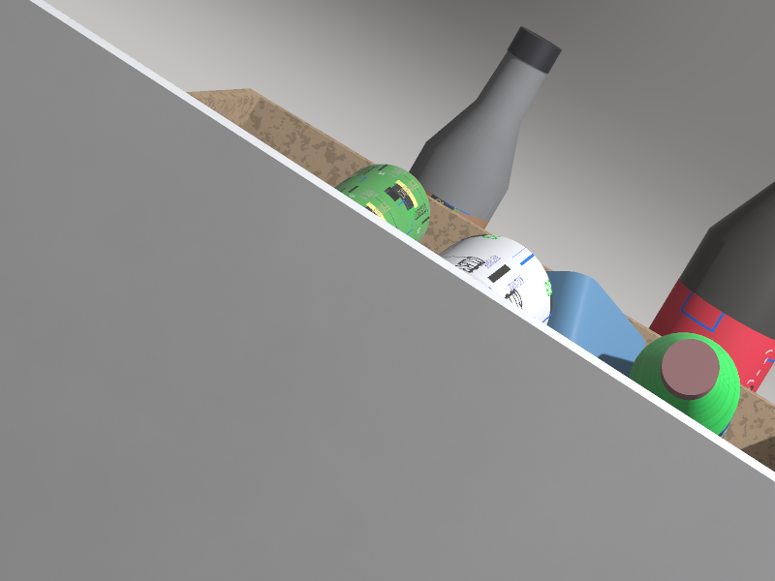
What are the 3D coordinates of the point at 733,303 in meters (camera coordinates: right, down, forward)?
(0.207, 0.008, 1.596)

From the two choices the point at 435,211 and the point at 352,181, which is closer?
the point at 352,181

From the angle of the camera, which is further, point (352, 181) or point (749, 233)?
point (749, 233)

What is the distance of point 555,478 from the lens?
42.46 inches

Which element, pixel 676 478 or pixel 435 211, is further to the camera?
pixel 435 211

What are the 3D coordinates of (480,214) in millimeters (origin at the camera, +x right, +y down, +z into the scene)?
(59, -48, 1678)

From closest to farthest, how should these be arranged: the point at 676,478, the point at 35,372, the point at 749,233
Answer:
the point at 676,478
the point at 35,372
the point at 749,233

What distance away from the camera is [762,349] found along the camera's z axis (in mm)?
1607

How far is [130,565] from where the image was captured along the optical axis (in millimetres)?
1141

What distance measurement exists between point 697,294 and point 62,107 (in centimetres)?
56.5

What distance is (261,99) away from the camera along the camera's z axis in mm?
1619

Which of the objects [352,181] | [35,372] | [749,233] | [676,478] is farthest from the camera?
[749,233]

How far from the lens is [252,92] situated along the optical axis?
1.619 m

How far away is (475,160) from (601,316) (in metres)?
0.229

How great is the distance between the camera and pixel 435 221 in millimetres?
1606

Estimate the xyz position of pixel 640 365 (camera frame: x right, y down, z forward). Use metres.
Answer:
(0.135, 0.040, 1.430)

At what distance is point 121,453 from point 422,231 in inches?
14.86

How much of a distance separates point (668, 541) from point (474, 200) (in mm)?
630

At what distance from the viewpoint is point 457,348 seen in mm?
1093

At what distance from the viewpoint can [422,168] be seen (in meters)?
1.677

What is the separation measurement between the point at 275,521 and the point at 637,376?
362mm

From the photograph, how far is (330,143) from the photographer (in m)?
1.613
